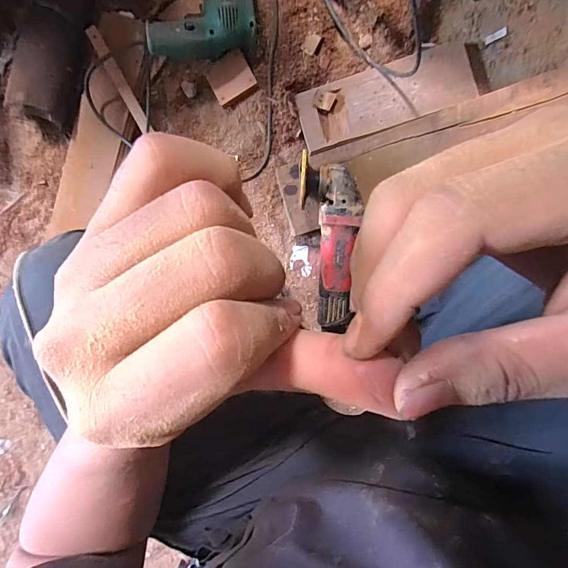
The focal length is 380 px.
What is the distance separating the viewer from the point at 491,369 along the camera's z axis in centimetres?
10.0

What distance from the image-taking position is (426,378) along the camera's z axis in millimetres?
101

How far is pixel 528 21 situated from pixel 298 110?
41.5 cm

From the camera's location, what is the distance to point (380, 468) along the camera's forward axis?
30.9 cm

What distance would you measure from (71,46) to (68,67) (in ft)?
0.114

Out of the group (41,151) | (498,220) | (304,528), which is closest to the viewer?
(498,220)

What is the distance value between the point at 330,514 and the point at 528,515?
174 mm

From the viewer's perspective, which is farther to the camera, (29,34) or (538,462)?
(29,34)

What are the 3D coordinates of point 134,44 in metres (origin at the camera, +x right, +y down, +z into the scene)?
(-0.270, -0.432, 0.680)

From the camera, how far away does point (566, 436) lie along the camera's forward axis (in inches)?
11.47

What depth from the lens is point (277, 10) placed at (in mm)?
660

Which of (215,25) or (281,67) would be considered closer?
(215,25)

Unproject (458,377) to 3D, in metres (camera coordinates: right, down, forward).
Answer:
(0.047, 0.025, 0.102)

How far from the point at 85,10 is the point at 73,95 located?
0.161 meters

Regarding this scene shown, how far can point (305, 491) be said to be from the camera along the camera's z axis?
305 millimetres

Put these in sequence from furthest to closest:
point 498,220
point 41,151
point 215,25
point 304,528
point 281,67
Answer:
point 41,151 > point 281,67 > point 215,25 > point 304,528 > point 498,220

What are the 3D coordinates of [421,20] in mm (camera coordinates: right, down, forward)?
(239, -458, 657)

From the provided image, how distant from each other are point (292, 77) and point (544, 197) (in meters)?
0.665

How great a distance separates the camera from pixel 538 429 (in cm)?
29.8

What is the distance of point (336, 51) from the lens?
0.660 meters

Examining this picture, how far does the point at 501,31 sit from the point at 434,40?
11.0 cm

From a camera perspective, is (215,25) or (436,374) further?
(215,25)
